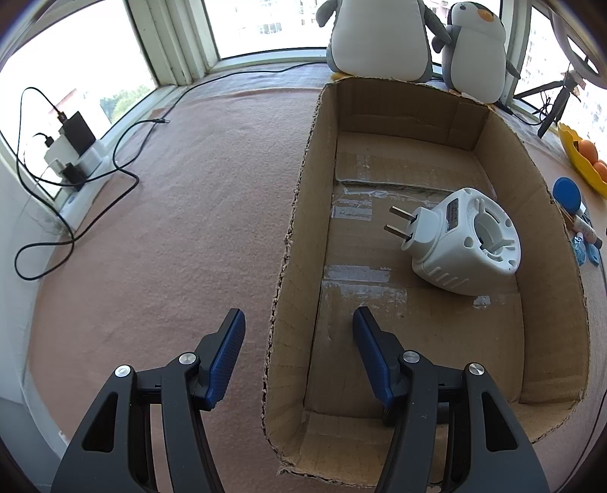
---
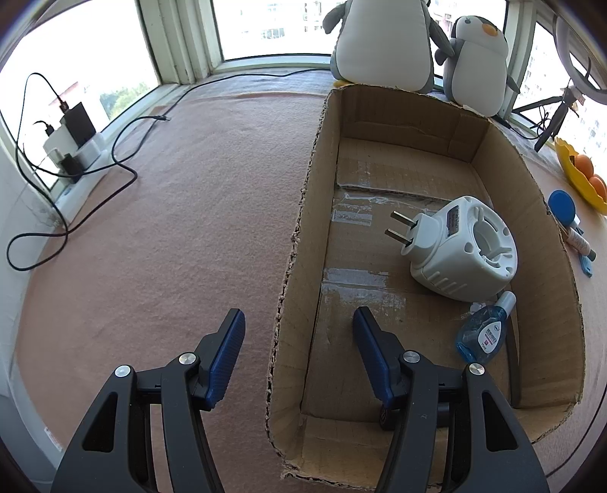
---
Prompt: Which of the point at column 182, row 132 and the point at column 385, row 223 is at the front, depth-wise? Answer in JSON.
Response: {"estimate": "point at column 385, row 223"}

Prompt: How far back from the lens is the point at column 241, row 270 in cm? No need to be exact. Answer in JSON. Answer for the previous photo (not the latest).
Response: {"estimate_cm": 15}

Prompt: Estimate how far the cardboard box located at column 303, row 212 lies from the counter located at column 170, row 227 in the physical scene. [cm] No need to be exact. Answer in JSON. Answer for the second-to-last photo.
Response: {"estimate_cm": 14}

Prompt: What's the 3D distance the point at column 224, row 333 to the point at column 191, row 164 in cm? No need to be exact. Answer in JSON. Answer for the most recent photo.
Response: {"estimate_cm": 20}

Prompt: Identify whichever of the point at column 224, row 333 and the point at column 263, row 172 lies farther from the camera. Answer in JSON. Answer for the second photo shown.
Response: {"estimate": "point at column 263, row 172"}

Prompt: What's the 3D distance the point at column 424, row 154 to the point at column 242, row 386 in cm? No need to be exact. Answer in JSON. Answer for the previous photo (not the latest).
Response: {"estimate_cm": 24}

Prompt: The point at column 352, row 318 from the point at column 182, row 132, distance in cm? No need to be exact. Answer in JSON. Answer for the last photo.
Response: {"estimate_cm": 31}

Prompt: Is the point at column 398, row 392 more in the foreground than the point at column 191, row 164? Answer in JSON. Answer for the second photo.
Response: {"estimate": true}

